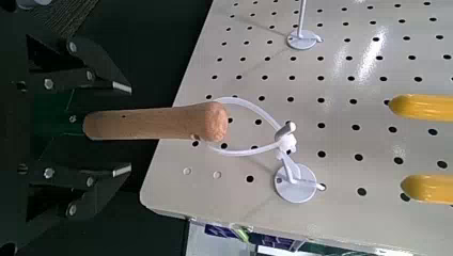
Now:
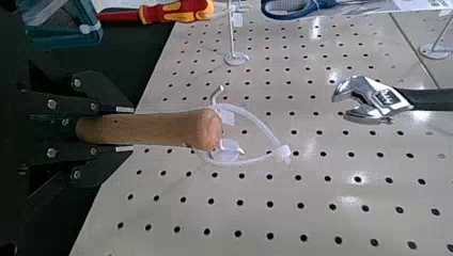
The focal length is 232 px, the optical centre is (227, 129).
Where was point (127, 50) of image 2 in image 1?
out of view
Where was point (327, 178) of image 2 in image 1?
[411, 59]
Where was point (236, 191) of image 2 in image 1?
[316, 70]
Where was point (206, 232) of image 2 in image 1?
[289, 100]
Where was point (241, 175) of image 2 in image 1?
[320, 59]
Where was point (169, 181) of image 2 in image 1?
[249, 65]
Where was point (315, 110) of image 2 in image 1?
[397, 3]
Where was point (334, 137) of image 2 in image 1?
[420, 24]
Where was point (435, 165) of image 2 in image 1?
out of view
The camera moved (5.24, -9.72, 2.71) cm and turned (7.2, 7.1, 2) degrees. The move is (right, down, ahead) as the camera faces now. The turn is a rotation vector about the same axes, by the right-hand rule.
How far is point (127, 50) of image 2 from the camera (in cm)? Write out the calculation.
In image 1: out of view, so can't triangulate
Depth ≈ 45.7 cm
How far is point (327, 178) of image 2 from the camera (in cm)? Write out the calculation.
In image 1: (411, 59)
Lens distortion: small
Corrected for the turn = (411, 59) rotated by (-7.2, -7.1, -2) degrees = (362, 89)
Disparity in y = 89 - 178 = -89 px
Pixels from centre = 89 - 129 = -40 px
Depth = (focal length * move down - pixels from centre * move ahead) / disparity = (232 * (-9.72) - (-40) * 2.71) / (-89) = (-2255.04 - (-108.4)) / (-89) = -2146.64 / (-89) = 24.1 cm
